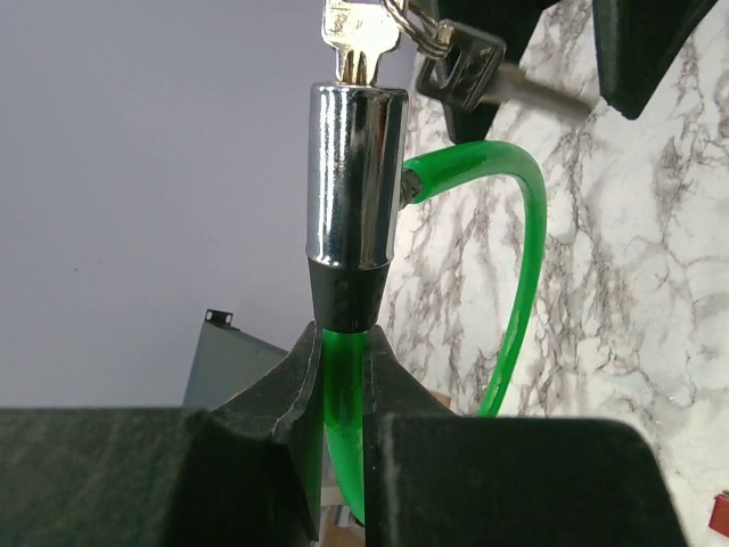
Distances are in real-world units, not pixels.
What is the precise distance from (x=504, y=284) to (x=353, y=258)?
0.591 m

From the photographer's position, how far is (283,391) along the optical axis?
89 mm

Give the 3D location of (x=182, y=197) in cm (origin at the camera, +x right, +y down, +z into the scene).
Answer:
(-27.6, -12.1, 66.4)

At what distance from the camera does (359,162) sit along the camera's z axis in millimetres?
96

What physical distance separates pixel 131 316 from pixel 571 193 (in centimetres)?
63.6

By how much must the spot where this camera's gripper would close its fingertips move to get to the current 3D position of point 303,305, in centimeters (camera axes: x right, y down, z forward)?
(-11.0, 3.0, 66.4)

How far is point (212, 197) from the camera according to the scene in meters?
0.691

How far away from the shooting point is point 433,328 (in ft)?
2.447

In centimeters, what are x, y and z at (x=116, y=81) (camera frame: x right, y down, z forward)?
(-34.3, -27.0, 60.4)

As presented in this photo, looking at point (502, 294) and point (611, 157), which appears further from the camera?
point (502, 294)

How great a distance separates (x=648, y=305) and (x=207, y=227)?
607 millimetres

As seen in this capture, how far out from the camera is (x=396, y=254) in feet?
2.816

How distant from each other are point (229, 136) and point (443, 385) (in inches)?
20.42

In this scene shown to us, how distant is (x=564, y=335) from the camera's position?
57.0 centimetres

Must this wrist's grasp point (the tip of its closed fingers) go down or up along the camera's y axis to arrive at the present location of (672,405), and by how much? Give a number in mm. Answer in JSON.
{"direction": "down", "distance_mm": 114}

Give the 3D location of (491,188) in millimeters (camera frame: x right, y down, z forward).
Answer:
(199, -145, 717)

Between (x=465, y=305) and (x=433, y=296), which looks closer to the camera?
(x=465, y=305)

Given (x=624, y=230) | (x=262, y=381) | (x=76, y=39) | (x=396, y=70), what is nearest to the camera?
(x=262, y=381)

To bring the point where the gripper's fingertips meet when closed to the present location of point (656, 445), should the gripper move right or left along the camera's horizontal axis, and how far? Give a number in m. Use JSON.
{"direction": "right", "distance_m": 0.027}

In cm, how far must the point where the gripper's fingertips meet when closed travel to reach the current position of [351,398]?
3.0

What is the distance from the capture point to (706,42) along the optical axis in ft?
1.693

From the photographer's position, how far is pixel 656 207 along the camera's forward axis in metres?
0.518

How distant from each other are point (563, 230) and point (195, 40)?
60.1 centimetres

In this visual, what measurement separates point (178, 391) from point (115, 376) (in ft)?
0.299

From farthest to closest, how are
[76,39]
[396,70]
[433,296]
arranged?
[396,70] > [433,296] > [76,39]

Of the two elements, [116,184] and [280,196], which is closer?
[116,184]

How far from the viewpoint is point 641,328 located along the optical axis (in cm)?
50.3
